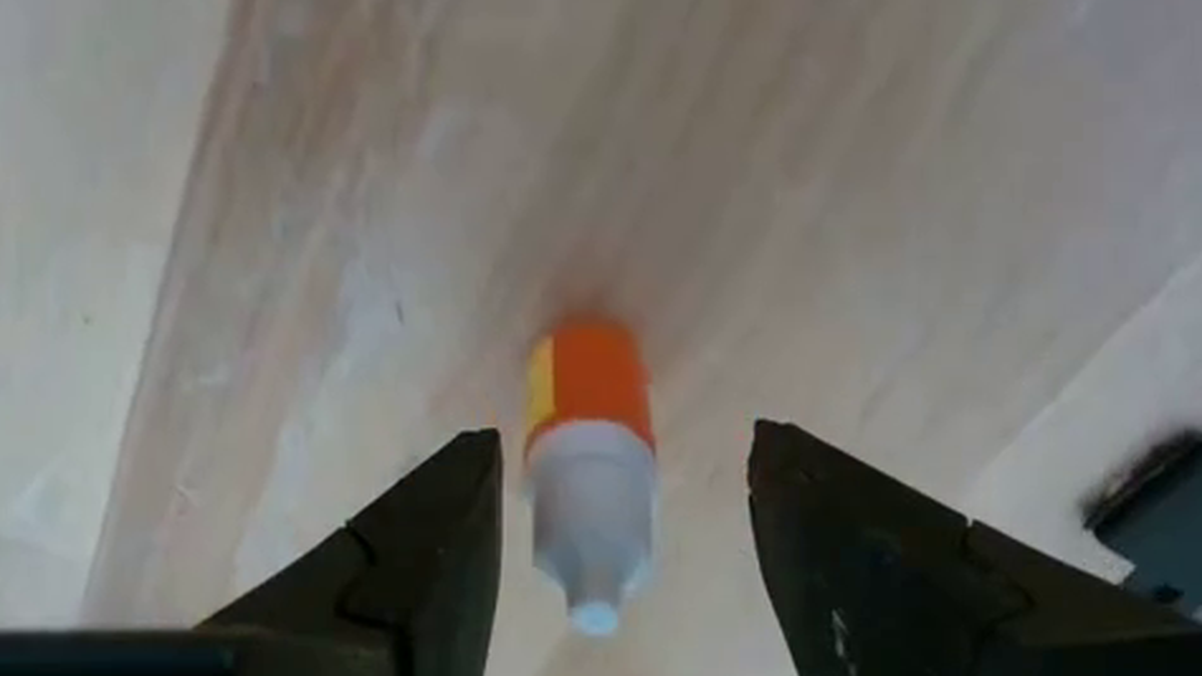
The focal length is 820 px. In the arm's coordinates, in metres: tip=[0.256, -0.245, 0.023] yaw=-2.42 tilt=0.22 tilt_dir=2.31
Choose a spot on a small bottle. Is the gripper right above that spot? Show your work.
Small bottle: pixel (588, 459)
Going straight down, the gripper lands at: (619, 445)
Offset right in the image ≈ -0.004 m
Offset up in the image ≈ 0.000 m
Image right, in the arm's axes = (cos(yaw), sin(yaw)) = (cos(-2.42), sin(-2.42)) = (-0.751, -0.661)
Image up, in the arm's axes = (-sin(yaw), cos(yaw)) = (0.661, -0.751)
Move = offset right × image right + offset up × image up = -0.004 × (-0.751, -0.661) + 0.000 × (0.661, -0.751) = (0.003, 0.003) m
Goal = tip + move = (0.256, -0.245) + (0.003, 0.003) = (0.259, -0.242) m
Length of the move = √(0.003² + 0.003²) = 0.004 m
Lined up (within 0.02 m)? 0.004 < 0.02, so yes
